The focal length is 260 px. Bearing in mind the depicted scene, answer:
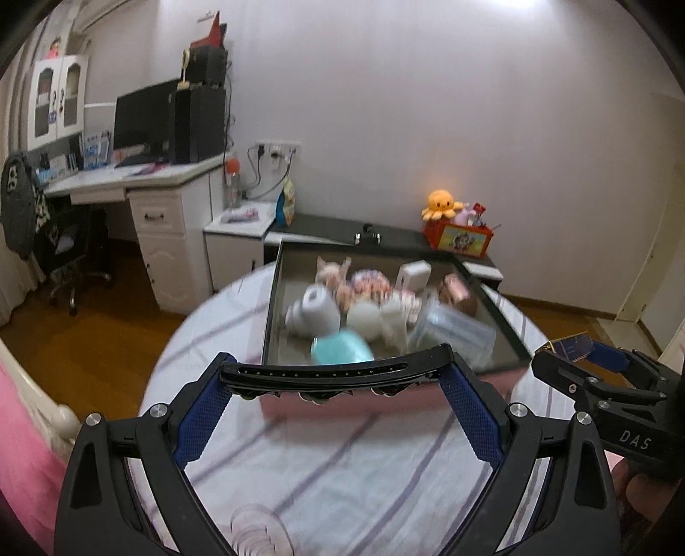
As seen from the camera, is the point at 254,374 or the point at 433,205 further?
the point at 433,205

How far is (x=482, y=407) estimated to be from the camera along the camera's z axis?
0.230 ft

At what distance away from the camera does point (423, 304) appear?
0.37 m

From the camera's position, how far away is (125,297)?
1217 millimetres

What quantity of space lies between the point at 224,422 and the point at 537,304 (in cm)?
226.1

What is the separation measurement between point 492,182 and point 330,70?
1.06m

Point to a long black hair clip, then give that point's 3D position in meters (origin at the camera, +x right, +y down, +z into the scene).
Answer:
[336, 371], at (0.000, 0.034, 0.096)

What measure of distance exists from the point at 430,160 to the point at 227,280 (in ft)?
3.99

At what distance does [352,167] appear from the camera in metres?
1.27

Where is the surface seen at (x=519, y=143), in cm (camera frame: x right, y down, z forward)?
(104.4, -78.2, 107.5)

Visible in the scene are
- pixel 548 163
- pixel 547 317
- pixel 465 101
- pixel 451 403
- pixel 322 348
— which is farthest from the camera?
pixel 547 317

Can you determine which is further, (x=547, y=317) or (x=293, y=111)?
(x=547, y=317)

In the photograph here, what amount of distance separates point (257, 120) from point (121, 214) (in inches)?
51.72

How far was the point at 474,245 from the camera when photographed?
122.9 cm

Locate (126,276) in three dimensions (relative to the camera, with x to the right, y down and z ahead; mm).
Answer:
(-1416, -36, 1375)

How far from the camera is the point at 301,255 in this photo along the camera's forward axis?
0.38 metres

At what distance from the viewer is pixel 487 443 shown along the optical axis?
6.2 centimetres

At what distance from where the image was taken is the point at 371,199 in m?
1.36
